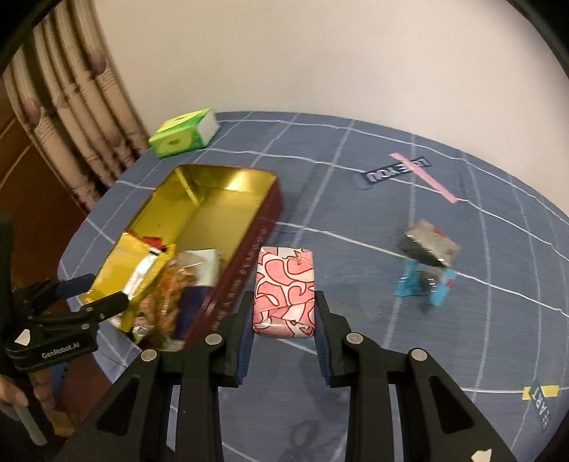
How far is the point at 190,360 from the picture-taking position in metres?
0.064

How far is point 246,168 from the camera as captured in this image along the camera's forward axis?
260 mm

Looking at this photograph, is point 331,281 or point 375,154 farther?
point 375,154

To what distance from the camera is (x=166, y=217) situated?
301 mm

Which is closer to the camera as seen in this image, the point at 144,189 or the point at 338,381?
the point at 338,381

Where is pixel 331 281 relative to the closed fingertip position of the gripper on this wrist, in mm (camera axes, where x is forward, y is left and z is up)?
(85, -47, -4)

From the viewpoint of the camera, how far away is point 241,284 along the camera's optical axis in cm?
21.6

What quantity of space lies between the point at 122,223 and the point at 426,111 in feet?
1.979

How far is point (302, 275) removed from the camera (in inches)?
4.41

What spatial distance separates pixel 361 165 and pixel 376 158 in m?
0.036

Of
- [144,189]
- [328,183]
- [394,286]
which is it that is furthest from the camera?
[144,189]

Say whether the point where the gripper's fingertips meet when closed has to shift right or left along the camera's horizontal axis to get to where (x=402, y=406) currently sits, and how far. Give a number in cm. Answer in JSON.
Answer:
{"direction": "right", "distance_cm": 4.1}

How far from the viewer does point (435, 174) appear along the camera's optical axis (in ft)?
0.903

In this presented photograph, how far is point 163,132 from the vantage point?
1.233 feet

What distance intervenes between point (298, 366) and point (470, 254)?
23.8 cm

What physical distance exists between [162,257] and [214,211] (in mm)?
104

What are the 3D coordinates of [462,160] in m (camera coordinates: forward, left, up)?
(0.288, -0.336, 0.153)

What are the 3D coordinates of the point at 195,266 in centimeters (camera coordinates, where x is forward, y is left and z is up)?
(22.4, 9.6, -2.7)

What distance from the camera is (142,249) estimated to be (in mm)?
212

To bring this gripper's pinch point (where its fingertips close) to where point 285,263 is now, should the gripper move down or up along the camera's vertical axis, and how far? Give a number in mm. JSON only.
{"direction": "up", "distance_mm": 25}

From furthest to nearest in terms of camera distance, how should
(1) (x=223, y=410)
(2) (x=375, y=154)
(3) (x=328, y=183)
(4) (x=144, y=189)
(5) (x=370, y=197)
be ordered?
(4) (x=144, y=189) > (2) (x=375, y=154) > (3) (x=328, y=183) > (5) (x=370, y=197) > (1) (x=223, y=410)

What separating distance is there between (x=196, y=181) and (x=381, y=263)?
0.944ft

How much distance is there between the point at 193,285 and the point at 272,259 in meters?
0.132

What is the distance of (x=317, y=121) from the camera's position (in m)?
0.398

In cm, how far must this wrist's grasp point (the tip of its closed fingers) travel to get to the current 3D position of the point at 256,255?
11.1

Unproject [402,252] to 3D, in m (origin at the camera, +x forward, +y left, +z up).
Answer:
(0.218, -0.131, -0.012)

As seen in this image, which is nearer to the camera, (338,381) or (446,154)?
(338,381)
